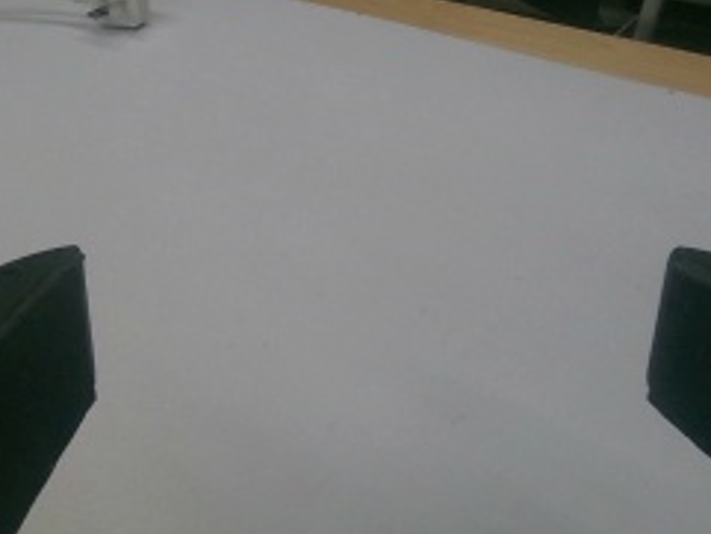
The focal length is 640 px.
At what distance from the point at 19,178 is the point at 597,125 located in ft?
0.94

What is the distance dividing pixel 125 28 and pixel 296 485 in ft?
1.16

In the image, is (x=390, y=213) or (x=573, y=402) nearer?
(x=573, y=402)

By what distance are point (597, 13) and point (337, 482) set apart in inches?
73.83

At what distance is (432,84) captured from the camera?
363 millimetres

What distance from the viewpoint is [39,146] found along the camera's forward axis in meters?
0.31

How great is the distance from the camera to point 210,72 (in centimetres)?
37.1

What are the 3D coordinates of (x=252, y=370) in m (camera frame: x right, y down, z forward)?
(-0.035, 0.034, 0.214)

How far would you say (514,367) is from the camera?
0.717 ft

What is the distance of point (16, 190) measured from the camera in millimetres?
282

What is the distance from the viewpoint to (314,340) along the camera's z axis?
0.733ft

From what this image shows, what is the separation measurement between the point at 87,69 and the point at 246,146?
138 millimetres

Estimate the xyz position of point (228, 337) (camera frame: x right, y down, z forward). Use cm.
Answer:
(-4.5, 2.5, 22.4)

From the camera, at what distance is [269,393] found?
0.21m

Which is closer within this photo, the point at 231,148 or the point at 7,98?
the point at 231,148

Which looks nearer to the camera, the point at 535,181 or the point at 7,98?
the point at 535,181

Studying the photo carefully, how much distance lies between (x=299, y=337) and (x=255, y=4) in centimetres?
31.4

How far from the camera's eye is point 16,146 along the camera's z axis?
1.015 ft

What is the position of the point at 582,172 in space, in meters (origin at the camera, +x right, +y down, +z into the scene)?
(0.103, -0.043, 0.301)

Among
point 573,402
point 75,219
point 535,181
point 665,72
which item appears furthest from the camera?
point 665,72

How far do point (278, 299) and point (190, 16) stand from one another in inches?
11.21

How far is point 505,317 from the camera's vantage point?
235 mm

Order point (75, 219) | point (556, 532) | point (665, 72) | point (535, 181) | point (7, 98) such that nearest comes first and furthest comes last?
point (556, 532)
point (75, 219)
point (535, 181)
point (7, 98)
point (665, 72)
